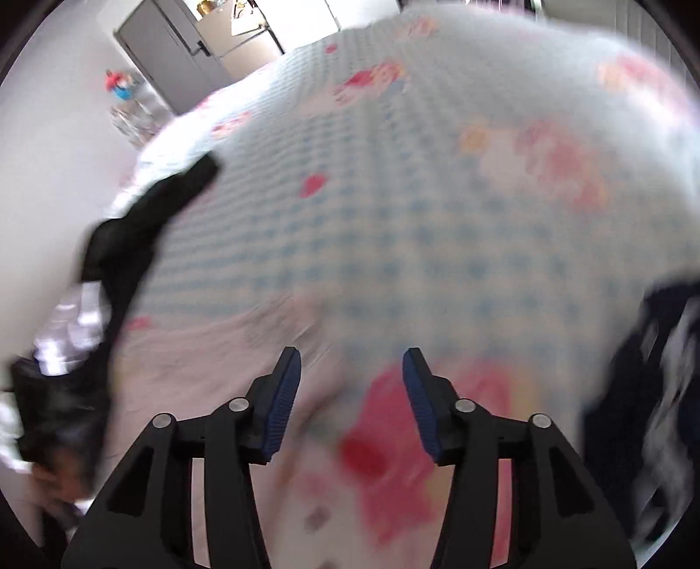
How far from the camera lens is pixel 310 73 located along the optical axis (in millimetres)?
508

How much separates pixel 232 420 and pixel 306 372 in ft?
0.377

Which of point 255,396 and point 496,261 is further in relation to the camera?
point 496,261

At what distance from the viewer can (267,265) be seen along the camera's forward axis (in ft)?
0.817

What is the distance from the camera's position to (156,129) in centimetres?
174.8

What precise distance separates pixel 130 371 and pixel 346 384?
30.5 centimetres

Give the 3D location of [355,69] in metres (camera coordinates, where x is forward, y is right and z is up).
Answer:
(0.450, 0.015, 0.474)

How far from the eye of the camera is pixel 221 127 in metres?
0.567

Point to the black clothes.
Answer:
(145, 219)

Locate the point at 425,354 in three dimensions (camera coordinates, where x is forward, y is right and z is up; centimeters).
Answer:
(16.0, 4.8, -4.3)

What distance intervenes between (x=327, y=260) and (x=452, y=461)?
184 millimetres

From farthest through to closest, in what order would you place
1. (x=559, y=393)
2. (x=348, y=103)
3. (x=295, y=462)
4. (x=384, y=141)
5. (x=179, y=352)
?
1. (x=348, y=103)
2. (x=384, y=141)
3. (x=179, y=352)
4. (x=295, y=462)
5. (x=559, y=393)

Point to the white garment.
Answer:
(75,324)

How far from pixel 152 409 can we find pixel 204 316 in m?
0.128

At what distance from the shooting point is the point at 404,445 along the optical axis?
13.6cm

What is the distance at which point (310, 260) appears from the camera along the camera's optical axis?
9.12 inches

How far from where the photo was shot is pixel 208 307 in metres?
0.253

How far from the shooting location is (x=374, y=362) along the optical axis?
169 millimetres

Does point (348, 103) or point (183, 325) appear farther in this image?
point (348, 103)
